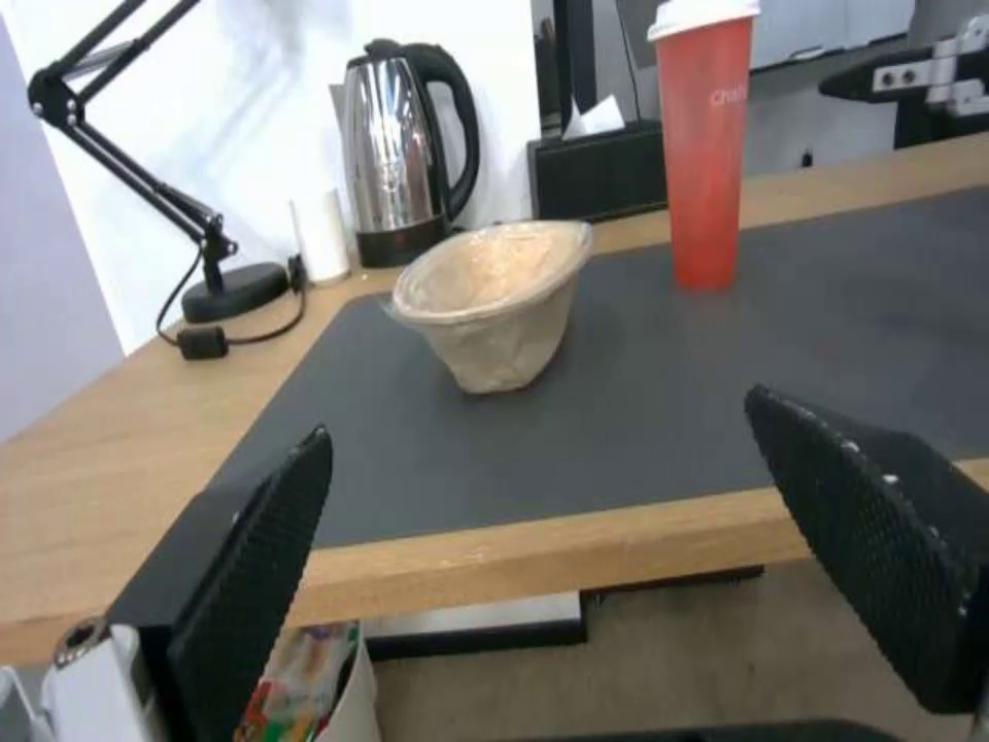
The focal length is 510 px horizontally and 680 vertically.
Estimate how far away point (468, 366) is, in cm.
34.5
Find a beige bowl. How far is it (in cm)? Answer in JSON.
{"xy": [472, 317], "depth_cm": 29.9}
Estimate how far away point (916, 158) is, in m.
0.76
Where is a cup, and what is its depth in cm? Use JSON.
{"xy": [702, 39], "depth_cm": 39.6}
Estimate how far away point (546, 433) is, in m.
0.32
